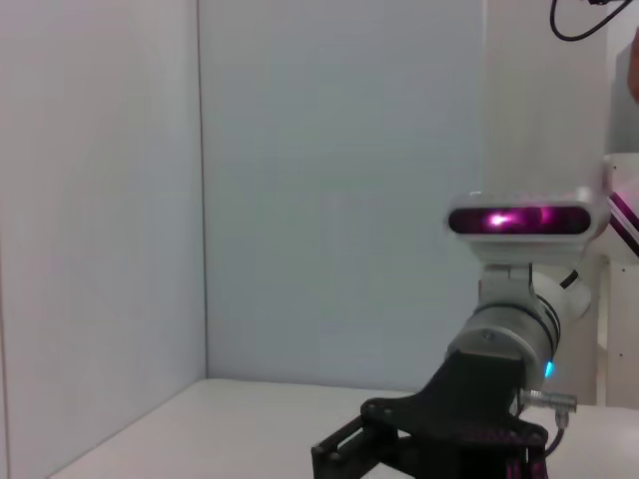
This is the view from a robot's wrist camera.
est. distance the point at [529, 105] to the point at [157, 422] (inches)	40
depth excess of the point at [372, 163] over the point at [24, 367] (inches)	11
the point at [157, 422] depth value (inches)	29
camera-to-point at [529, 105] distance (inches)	52
